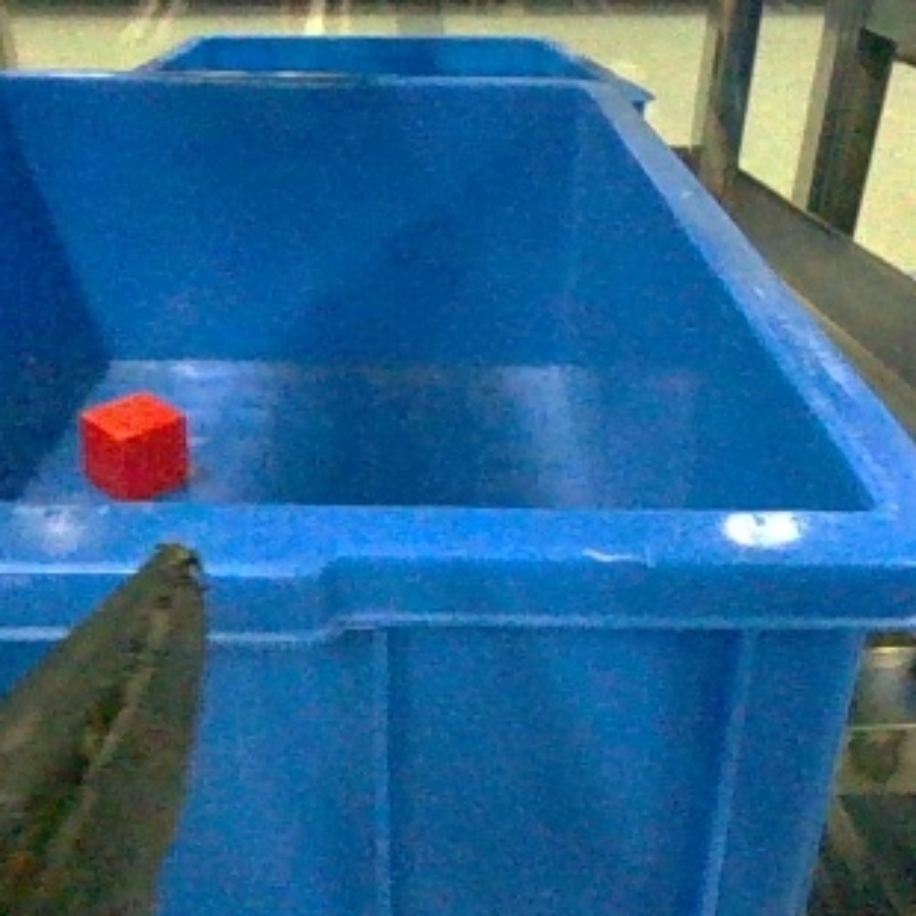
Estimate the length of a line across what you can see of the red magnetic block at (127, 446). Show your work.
Actual size ≈ 4.7 cm
Edge pixels: (84, 446), (187, 446)
Size in the image = 187 - 84 = 103 px
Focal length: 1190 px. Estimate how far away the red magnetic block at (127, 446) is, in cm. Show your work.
Distance = focal length × actual size / size in the image = 1190 × 4.7 / 103 = 54.3 cm
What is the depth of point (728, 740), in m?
0.226
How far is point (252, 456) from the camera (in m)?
0.594
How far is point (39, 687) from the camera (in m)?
0.079
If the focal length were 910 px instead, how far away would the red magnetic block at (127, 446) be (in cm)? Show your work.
Distance = focal length × actual size / size in the image = 910 × 4.7 / 103 = 41.5 cm
